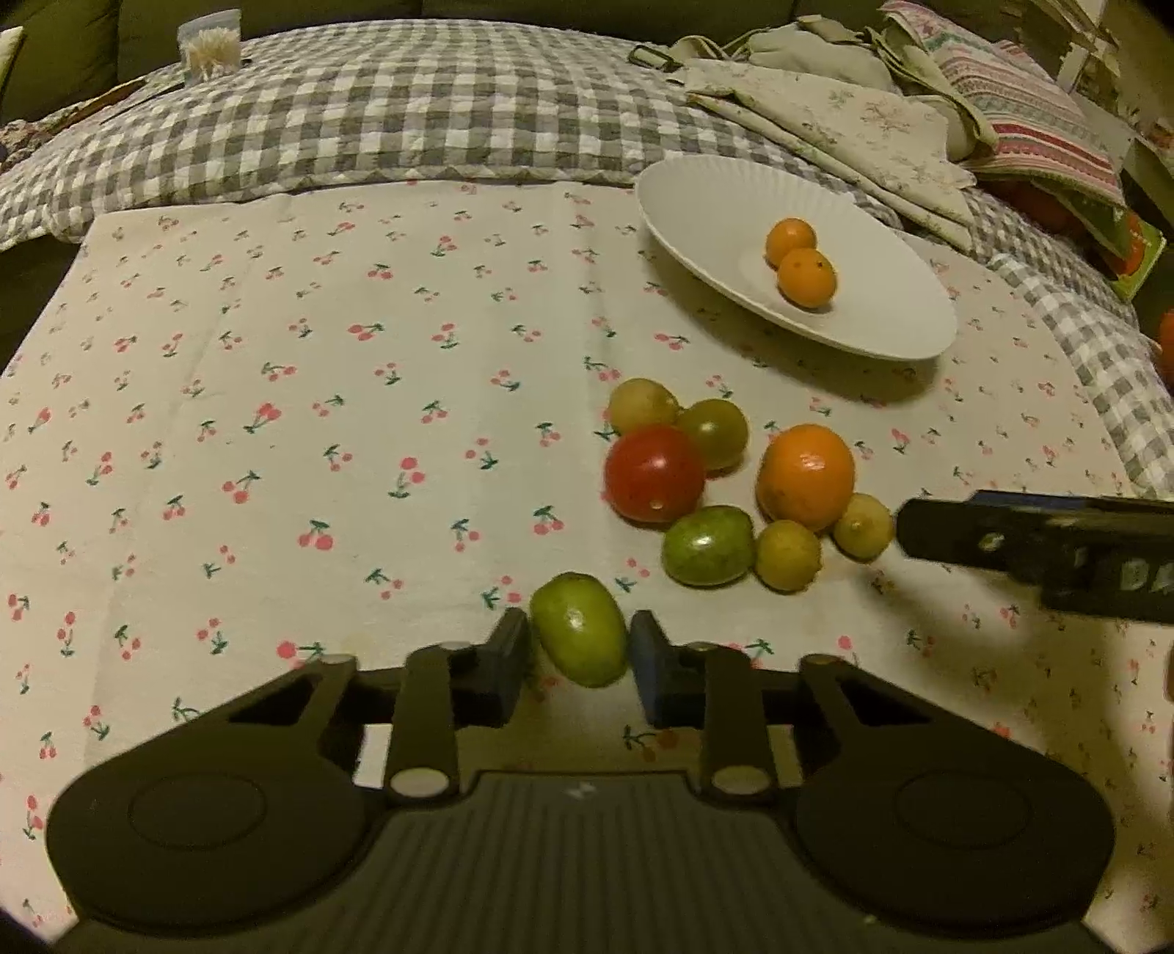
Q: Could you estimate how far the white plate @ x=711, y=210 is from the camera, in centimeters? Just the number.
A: 31.5
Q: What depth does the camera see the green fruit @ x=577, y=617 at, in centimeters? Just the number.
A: 14.9
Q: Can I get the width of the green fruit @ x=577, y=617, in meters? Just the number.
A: 0.024
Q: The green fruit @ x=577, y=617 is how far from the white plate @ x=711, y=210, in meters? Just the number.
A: 0.288
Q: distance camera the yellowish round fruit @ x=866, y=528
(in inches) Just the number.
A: 7.7
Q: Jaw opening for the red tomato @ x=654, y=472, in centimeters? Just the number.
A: 3.5
